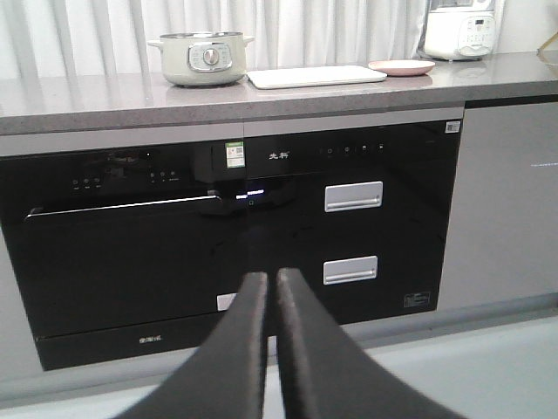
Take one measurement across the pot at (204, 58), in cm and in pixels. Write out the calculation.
Physical span ≈ 23.2 cm
Edges: (161, 58), (245, 58)
Apparent span = 245 − 161 = 84 px
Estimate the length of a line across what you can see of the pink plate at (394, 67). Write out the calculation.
Physical span ≈ 18.3 cm
Edges: (369, 67), (432, 67)
Apparent span = 432 − 369 = 63 px
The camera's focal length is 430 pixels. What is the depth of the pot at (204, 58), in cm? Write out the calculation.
Distance = focal length × physical span / apparent span = 430 × 23.2 / 84 = 118.8 cm
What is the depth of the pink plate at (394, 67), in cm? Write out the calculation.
Distance = focal length × physical span / apparent span = 430 × 18.3 / 63 = 124.9 cm
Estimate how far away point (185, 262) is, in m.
1.148
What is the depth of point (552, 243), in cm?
137.8
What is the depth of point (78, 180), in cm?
101.4
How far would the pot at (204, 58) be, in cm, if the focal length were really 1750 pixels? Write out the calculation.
Distance = focal length × physical span / apparent span = 1750 × 23.2 / 84 = 483.3 cm
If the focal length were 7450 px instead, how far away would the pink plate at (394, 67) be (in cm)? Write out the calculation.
Distance = focal length × physical span / apparent span = 7450 × 18.3 / 63 = 2164.0 cm
